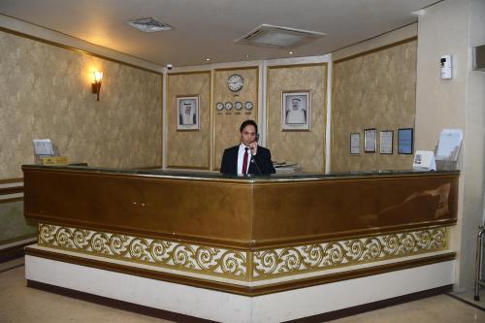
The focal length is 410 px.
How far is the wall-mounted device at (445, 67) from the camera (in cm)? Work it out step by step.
Edges: (446, 54), (446, 79)
Real size ≈ 24.9 cm
Size in the image = 79 − 54 = 25 px
Distance from the camera = focal length × real size ÷ size in the image = 410 × 24.9 ÷ 25 = 408.4 cm
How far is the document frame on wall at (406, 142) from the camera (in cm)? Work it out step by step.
Edges: (405, 128), (405, 154)
Real size ≈ 33.0 cm
Size in the image = 154 − 128 = 26 px
Distance from the camera = focal length × real size ÷ size in the image = 410 × 33.0 ÷ 26 = 520.4 cm
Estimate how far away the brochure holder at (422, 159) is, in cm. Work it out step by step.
Edges: (412, 165), (435, 165)
Real size ≈ 23.4 cm
Size in the image = 435 − 412 = 23 px
Distance from the camera = focal length × real size ÷ size in the image = 410 × 23.4 ÷ 23 = 417.1 cm
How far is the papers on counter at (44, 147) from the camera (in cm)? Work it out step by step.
Edges: (33, 147), (53, 147)
Real size ≈ 23.1 cm
Size in the image = 53 − 33 = 20 px
Distance from the camera = focal length × real size ÷ size in the image = 410 × 23.1 ÷ 20 = 473.6 cm
